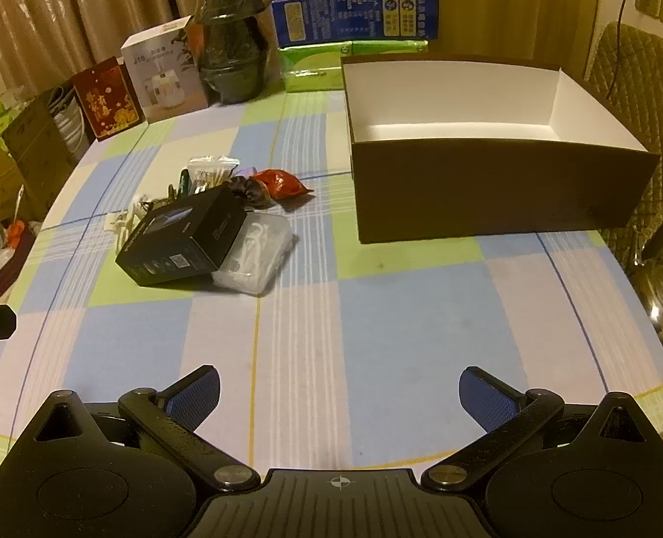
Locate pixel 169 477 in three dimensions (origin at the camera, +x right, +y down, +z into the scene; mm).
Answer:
(-29, 36, 52)

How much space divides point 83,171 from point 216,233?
454 millimetres

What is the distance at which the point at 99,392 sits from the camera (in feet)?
0.902

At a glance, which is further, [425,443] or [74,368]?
[74,368]

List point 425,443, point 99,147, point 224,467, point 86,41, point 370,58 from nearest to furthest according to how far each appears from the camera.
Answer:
point 224,467
point 425,443
point 370,58
point 99,147
point 86,41

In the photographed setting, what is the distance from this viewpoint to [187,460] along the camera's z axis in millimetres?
60

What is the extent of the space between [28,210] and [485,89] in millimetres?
1330

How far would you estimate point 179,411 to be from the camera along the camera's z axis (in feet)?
0.298

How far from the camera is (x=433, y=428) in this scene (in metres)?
0.236

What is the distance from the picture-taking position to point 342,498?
0.050m

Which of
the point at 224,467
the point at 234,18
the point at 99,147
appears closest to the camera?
the point at 224,467

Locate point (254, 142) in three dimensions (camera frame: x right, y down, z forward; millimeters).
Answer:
(-114, -187, 510)

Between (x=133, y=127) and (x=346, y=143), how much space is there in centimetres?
45.4

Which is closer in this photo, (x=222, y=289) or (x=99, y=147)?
(x=222, y=289)

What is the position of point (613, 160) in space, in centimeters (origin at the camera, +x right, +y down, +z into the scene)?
(26.8, -10.7, 26.2)

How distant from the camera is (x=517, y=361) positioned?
259 millimetres

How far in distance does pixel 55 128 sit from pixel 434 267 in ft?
5.027

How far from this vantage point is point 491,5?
0.606 m

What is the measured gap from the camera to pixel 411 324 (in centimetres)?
29.4

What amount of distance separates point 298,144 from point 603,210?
40.0 cm

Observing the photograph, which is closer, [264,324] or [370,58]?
[264,324]

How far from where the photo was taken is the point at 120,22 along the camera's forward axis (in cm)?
110.1

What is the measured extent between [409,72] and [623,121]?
0.926 ft
